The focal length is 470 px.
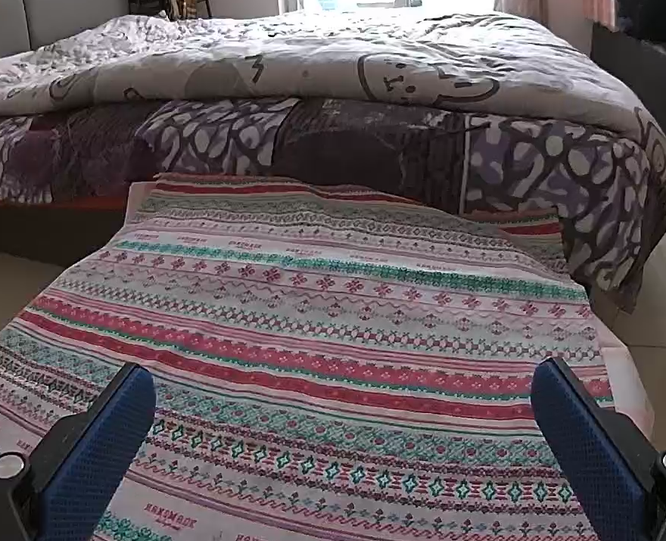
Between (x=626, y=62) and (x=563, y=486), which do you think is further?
(x=626, y=62)

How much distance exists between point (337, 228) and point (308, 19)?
1.30 meters

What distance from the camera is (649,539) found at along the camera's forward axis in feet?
0.18

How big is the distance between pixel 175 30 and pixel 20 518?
2137 millimetres

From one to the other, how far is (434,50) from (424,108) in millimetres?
198

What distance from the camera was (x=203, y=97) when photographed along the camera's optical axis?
2.545ft

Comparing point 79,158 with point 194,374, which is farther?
point 79,158

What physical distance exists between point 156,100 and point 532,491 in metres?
0.86

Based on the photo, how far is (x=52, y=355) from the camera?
0.40 m

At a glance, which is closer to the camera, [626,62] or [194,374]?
[194,374]

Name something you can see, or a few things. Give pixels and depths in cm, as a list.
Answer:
- bare patterned tablecloth [322, 312]: 43.9 cm
- bed [277, 93]: 72.1 cm

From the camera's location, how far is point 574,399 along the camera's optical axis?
0.299ft

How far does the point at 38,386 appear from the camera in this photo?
0.37 m

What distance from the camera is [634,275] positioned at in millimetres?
555

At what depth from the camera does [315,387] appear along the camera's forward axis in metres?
0.37

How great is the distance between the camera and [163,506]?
283 mm

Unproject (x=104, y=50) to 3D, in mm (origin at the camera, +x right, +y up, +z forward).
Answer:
(-858, 800, 1442)

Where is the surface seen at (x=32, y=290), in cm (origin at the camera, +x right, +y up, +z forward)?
(-72.1, -6.1, 95.2)
